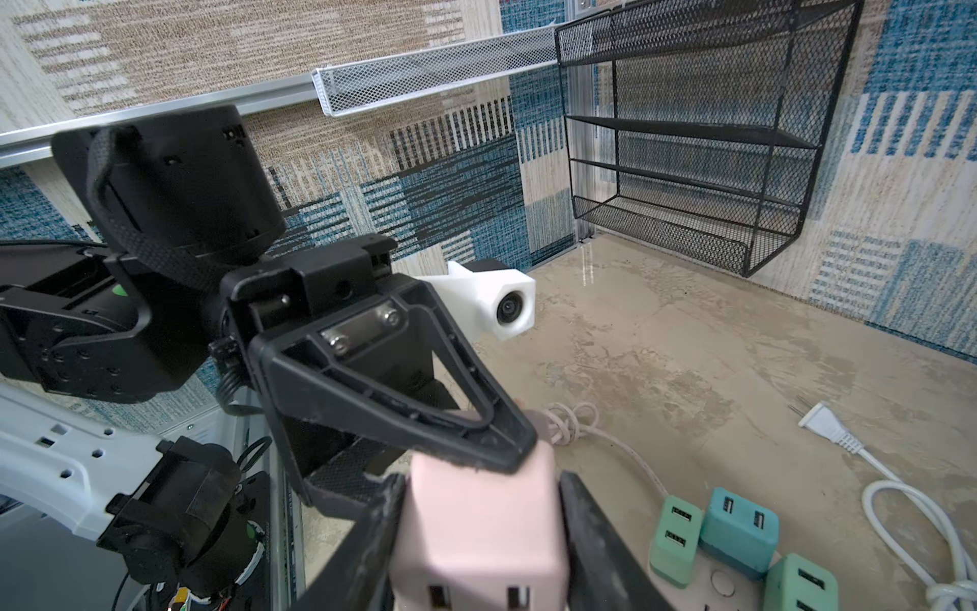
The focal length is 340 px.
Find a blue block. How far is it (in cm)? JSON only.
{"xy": [741, 527], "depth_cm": 23.7}
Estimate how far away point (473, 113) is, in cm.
62.8
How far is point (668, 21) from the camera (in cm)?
47.8
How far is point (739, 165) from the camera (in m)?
0.52
